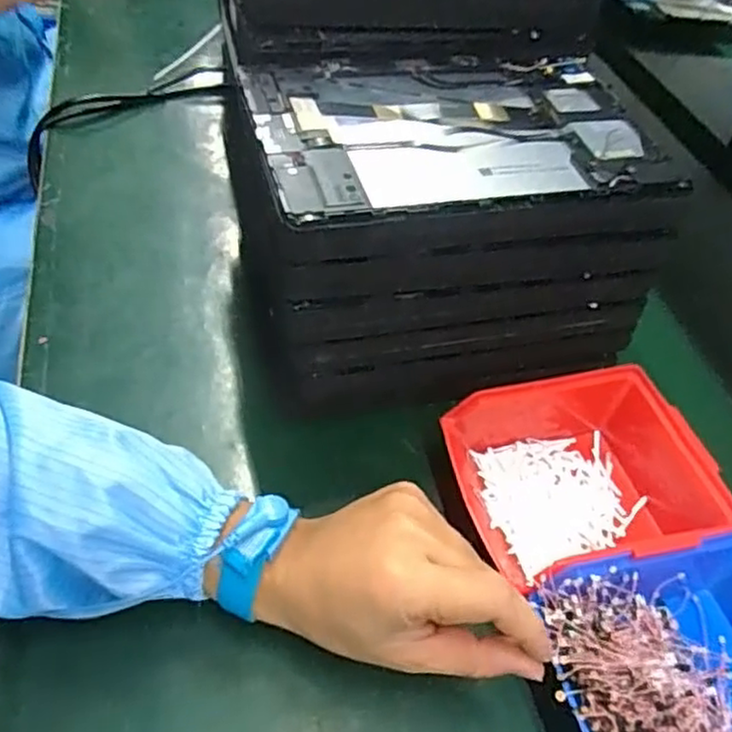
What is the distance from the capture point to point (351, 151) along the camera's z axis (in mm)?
371

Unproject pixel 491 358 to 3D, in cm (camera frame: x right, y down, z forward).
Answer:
(8.3, -0.5, 44.9)

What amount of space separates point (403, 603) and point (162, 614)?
0.477 feet

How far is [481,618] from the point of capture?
0.952ft

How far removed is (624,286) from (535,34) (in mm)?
183

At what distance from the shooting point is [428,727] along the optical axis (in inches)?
13.47

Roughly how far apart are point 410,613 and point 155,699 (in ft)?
0.472

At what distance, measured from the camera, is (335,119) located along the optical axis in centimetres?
39.8

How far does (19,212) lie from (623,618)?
72.4 centimetres

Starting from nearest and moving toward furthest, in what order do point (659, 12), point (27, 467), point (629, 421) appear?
1. point (27, 467)
2. point (629, 421)
3. point (659, 12)

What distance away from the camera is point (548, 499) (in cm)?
42.7

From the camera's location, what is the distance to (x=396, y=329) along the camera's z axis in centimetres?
40.5

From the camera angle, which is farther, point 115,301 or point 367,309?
point 115,301

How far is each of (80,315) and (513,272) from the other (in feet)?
1.018

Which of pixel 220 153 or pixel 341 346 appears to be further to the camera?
pixel 220 153

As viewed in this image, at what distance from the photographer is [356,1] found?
0.430 metres

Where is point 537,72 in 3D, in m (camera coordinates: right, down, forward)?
(0.112, -0.192, 0.445)

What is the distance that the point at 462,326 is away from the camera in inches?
16.50

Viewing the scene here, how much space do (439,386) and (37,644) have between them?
10.64 inches

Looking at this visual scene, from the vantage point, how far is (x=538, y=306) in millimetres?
425

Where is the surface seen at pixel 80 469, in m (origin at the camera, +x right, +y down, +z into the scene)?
(-0.134, 0.049, 0.321)

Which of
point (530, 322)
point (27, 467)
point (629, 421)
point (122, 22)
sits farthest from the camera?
point (122, 22)

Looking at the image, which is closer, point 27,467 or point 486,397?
point 27,467
